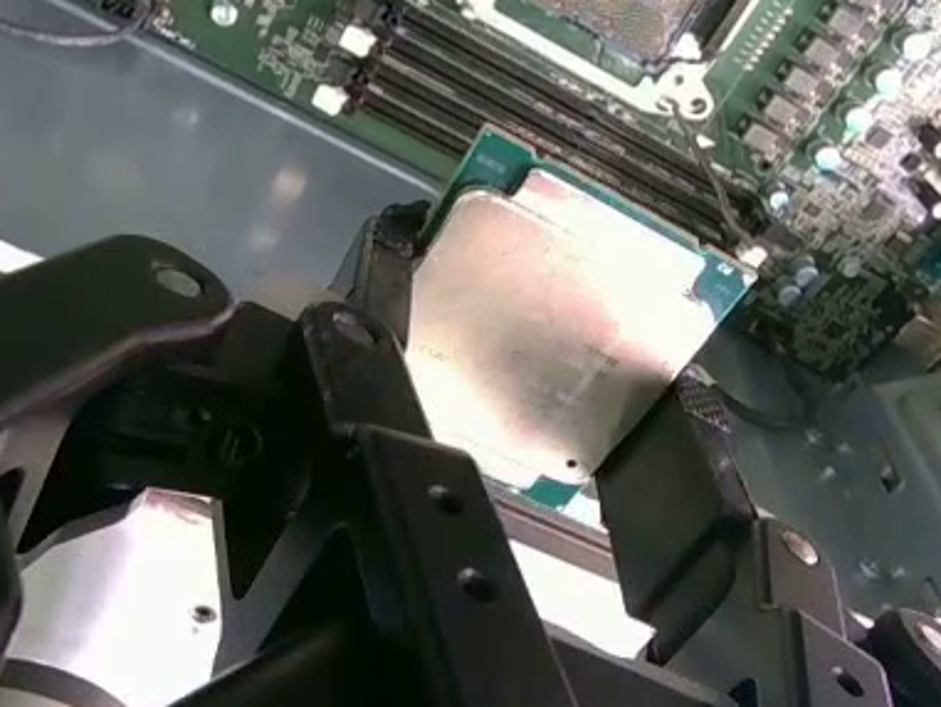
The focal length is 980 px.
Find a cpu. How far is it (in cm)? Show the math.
Location: (561, 339)
Edges: (415, 259), (657, 392)
Apparent size = sqrt((657 - 415)^2 + (392 - 259)^2) = 276 px
Actual size: about 4.3 cm
Depth = focal length * actual size / apparent size = 980 * 4.3 / 276 = 15.3 cm
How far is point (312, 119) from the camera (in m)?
0.324
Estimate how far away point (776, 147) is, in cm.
32.4
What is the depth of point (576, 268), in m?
0.142
